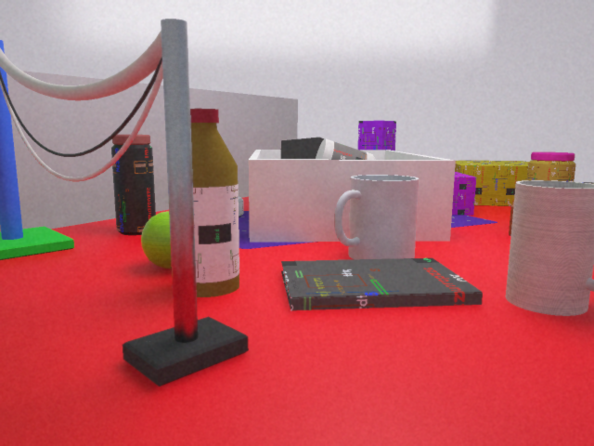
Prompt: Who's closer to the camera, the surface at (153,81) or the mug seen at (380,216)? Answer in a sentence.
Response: For the surface at (153,81) versus the mug seen at (380,216), closer to the camera is the surface at (153,81).

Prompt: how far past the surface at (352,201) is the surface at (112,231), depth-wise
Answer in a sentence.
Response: From the viewpoint, the surface at (112,231) is farther than the surface at (352,201) by approximately 16.3 centimetres.

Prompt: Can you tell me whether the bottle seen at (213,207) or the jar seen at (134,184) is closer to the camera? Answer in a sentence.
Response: Between the jar seen at (134,184) and the bottle seen at (213,207), the nearer to the camera turns out to be the bottle.

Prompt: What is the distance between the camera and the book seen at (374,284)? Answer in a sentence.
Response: Looking through the camera, the book seen at (374,284) is about 47.1 centimetres away.

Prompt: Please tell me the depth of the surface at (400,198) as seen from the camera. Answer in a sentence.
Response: Relative to the camera, the surface at (400,198) sits at a depth of 57.6 centimetres.

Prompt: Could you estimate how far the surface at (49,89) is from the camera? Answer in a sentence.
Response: Measured from the camera, the surface at (49,89) is 46.1 centimetres away.

